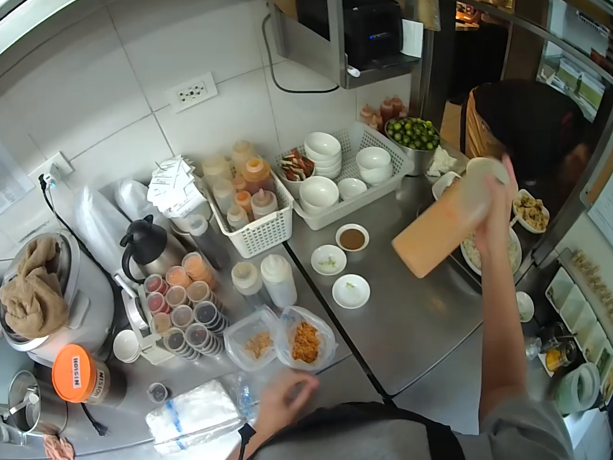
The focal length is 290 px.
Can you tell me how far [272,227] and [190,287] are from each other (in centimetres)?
24.8

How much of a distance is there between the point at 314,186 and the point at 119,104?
21.73 inches

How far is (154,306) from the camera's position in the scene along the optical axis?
1.919 ft

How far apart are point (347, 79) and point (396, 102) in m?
0.588

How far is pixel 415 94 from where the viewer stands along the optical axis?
85.0cm

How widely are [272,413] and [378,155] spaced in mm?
747

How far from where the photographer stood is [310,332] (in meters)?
0.597

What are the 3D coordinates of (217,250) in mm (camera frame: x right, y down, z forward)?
(-239, 57, 750)

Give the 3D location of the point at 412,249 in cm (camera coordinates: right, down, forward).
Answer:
(15.1, 2.7, 38.7)

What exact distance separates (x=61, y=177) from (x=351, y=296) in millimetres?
788

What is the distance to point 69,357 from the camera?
0.443m

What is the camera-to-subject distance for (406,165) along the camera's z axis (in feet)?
2.754

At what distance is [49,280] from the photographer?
43.5 centimetres

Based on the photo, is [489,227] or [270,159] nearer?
[489,227]

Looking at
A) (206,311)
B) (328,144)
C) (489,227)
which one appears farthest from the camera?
(328,144)

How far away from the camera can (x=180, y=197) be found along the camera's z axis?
2.068ft

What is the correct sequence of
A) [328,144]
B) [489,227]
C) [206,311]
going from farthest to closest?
[328,144] > [206,311] > [489,227]

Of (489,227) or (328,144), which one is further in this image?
(328,144)

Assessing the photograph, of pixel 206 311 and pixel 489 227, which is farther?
pixel 206 311

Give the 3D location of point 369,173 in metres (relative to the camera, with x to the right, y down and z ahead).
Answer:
(0.191, -0.169, 0.839)

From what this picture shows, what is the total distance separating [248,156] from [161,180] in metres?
0.233

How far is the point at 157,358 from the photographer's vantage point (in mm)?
582

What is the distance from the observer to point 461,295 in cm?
71.2
